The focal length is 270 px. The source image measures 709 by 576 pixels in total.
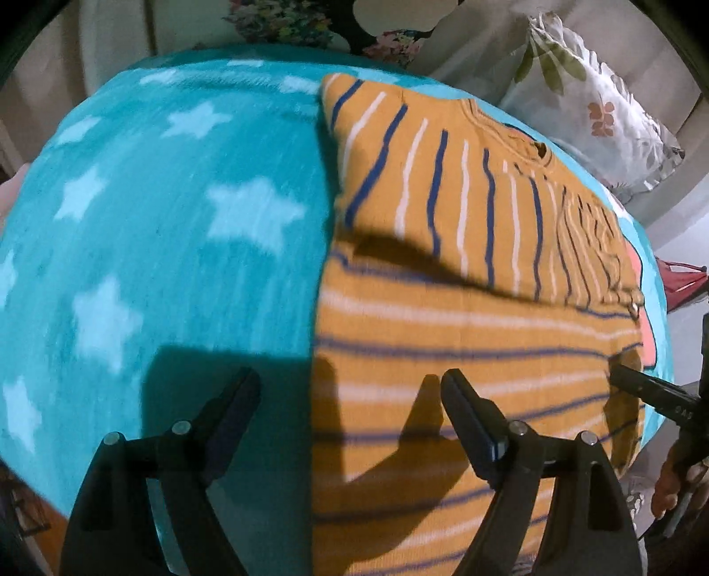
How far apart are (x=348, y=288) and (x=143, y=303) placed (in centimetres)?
10.7

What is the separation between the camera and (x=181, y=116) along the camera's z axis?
15.5cm

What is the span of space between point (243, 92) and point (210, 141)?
0.243 ft

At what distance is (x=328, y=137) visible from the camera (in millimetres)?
173

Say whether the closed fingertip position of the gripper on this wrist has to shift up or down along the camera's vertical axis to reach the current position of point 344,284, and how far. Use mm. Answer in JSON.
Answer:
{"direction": "up", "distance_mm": 41}

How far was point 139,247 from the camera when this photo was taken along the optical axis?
117mm

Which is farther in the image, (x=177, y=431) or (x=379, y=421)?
(x=379, y=421)

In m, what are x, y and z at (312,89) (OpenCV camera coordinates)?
(-0.033, -0.182, 0.189)

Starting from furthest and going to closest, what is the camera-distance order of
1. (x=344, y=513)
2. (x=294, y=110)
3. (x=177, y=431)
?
(x=294, y=110), (x=344, y=513), (x=177, y=431)

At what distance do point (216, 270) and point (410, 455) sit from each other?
13.2 centimetres

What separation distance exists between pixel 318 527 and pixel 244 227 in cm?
15.5

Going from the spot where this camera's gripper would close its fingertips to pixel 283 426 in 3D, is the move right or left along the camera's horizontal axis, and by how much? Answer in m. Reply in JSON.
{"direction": "left", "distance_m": 0.029}

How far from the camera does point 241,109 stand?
16.8cm

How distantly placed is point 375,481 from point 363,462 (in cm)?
1.2

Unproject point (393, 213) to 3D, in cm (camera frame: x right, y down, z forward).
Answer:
(2.1, -3.9, 12.2)

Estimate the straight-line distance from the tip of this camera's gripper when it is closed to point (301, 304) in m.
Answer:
0.039

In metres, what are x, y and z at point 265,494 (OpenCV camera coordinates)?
(-0.038, 0.091, 0.097)

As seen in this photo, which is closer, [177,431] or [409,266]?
[177,431]

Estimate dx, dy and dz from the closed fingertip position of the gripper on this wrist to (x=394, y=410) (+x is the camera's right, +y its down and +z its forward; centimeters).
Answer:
(2.1, 1.8, -1.3)

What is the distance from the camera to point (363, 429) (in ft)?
0.367

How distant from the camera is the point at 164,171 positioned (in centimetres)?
13.5

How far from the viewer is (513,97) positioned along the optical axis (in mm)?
275

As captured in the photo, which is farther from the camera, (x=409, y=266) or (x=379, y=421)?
(x=409, y=266)

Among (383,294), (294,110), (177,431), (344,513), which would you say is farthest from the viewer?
(294,110)

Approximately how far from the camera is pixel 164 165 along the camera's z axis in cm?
13.7

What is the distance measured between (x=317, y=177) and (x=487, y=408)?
152mm

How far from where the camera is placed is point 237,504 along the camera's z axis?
9.2 centimetres
